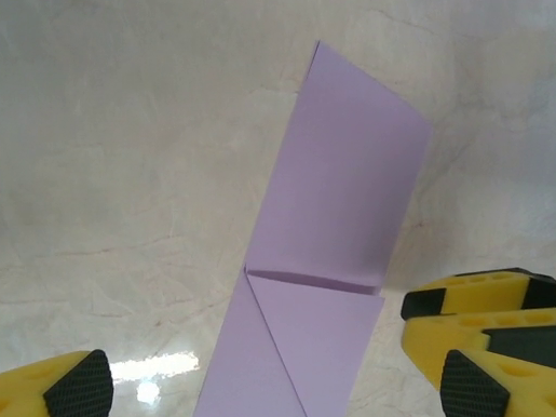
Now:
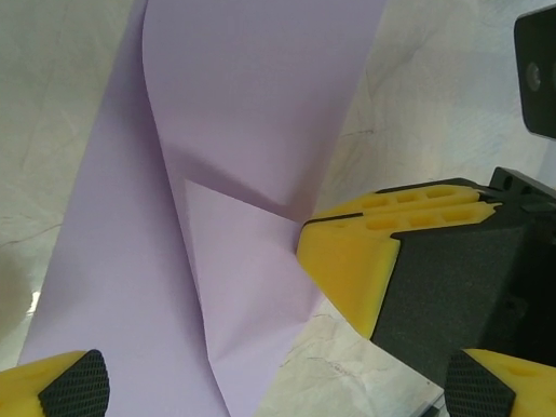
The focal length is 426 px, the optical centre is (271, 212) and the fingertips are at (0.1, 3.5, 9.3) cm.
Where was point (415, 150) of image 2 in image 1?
[460, 235]
